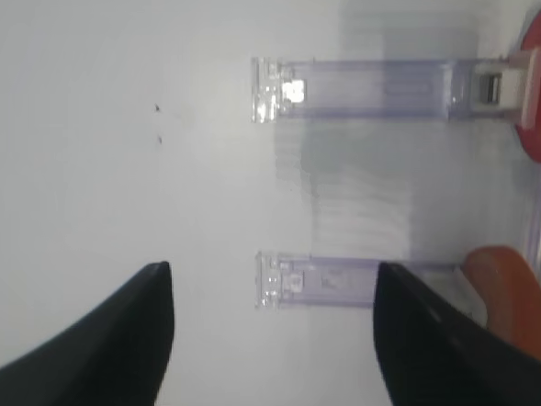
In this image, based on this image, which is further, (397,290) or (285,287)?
(285,287)

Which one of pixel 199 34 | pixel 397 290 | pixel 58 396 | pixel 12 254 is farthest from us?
pixel 12 254

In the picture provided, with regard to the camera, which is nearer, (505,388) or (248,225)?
(505,388)

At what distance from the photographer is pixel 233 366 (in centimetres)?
33.0

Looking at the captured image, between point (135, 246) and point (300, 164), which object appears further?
point (135, 246)

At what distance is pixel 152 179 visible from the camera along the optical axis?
297mm

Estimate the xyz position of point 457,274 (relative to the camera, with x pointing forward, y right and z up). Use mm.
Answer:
(282, 115, -43)

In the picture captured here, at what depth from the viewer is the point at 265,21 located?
0.261m

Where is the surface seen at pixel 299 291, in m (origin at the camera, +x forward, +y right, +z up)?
(0.308, 0.020, -0.060)

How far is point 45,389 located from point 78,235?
267 mm

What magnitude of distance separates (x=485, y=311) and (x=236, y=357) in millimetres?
171

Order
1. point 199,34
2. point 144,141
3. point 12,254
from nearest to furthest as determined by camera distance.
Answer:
point 199,34
point 144,141
point 12,254

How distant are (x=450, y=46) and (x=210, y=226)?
7.22 inches

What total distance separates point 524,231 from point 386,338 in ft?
0.699

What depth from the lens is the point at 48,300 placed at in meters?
0.331

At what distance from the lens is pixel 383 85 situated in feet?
0.865

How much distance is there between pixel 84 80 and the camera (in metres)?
0.283

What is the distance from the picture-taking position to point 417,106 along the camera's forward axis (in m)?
0.265

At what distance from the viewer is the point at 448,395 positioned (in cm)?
7.7

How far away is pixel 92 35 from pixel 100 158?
0.077 metres

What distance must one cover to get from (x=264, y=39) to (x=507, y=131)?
153mm

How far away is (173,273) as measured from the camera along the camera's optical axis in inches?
12.38

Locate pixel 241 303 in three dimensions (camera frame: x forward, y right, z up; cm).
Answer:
(31.5, -2.0, -6.9)
